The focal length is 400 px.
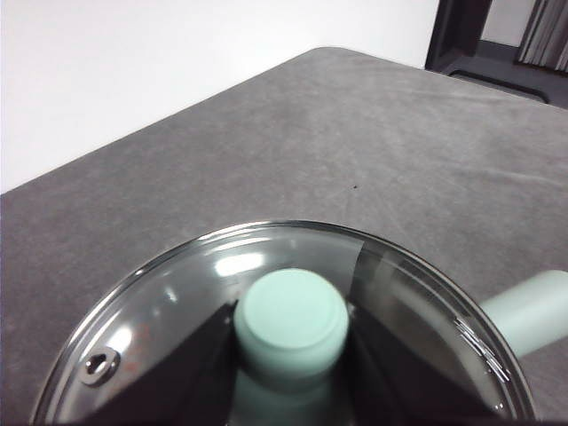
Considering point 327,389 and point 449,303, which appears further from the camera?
point 449,303

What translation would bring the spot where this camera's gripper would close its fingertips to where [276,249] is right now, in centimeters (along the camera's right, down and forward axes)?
(-0.7, -0.9, 6.4)

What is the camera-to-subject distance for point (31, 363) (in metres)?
0.289

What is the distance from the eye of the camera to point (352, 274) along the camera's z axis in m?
0.196

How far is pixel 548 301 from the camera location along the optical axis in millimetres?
197

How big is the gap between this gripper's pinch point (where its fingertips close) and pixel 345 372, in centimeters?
3.1

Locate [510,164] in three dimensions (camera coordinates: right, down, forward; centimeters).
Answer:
(27.2, -6.0, 50.1)

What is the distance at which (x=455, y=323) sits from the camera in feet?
0.555

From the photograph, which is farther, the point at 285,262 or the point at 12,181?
the point at 12,181

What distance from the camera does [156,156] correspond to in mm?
493

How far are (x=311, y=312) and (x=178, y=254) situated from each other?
0.095 metres

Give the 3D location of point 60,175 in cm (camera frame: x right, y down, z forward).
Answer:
(-26.1, -4.3, 46.0)

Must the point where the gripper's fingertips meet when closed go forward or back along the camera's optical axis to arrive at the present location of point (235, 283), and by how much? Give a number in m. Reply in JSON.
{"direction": "forward", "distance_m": 0.057}

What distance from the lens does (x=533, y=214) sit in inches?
16.94

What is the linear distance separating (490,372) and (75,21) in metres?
0.479

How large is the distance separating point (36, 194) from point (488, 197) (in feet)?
1.611

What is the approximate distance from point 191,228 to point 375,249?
0.248m

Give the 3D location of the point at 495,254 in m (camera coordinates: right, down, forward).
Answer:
(0.194, 0.039, 0.384)

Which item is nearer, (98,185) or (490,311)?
(490,311)

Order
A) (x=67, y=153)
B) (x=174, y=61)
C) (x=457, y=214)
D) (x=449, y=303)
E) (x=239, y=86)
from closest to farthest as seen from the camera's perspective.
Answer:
1. (x=449, y=303)
2. (x=457, y=214)
3. (x=67, y=153)
4. (x=174, y=61)
5. (x=239, y=86)

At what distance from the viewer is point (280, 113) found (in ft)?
1.930

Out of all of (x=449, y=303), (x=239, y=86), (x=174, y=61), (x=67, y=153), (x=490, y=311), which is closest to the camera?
(x=449, y=303)

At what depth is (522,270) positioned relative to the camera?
37.0 cm

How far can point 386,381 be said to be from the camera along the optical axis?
0.077m

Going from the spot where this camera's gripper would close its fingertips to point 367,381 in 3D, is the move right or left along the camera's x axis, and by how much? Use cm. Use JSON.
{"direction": "right", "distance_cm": 1.7}

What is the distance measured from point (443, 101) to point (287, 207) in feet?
1.159
